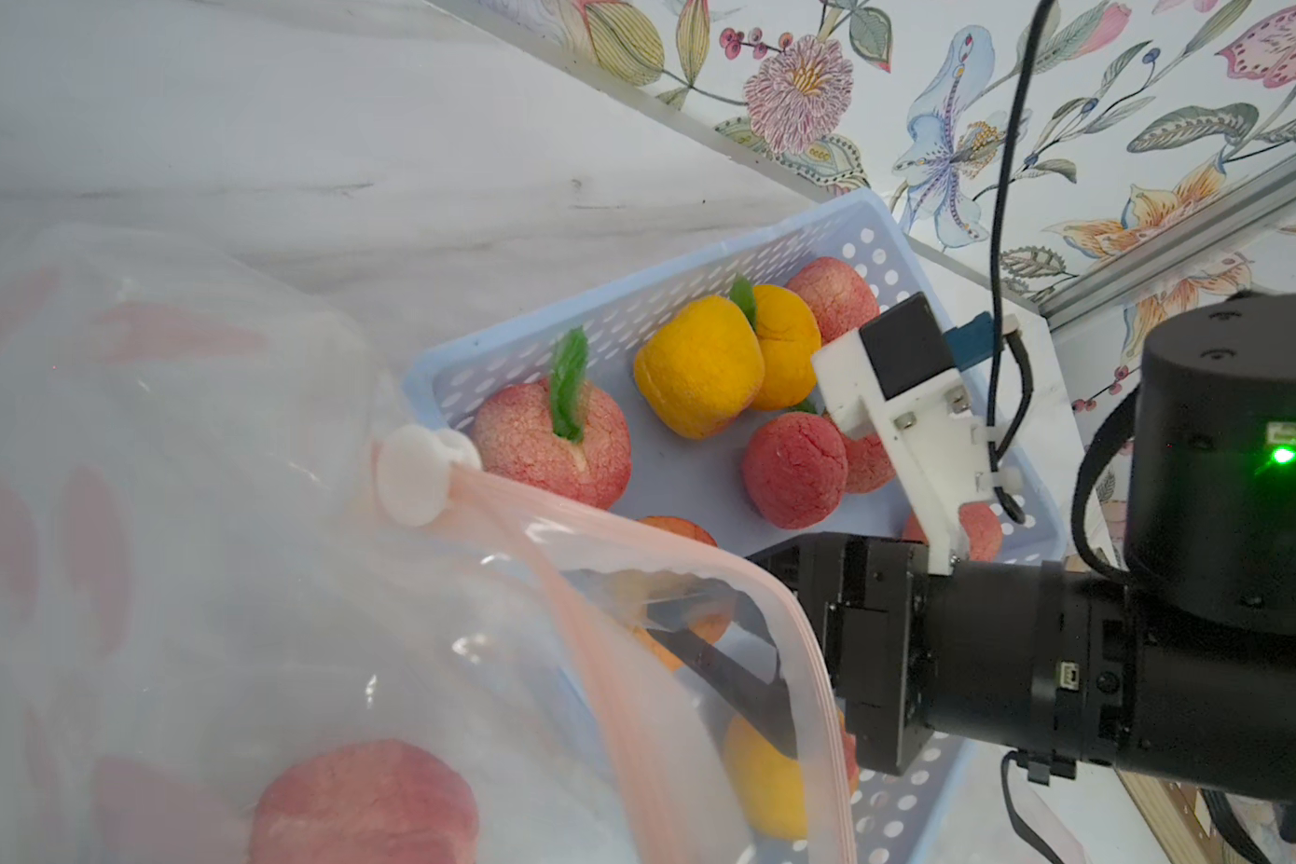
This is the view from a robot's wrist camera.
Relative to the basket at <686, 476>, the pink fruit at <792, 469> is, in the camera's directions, 0.055 metres to the right, 0.003 metres up and 0.014 metres back.
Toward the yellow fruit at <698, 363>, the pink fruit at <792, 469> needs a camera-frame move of 0.049 metres to the left, 0.044 metres up and 0.032 metres back.
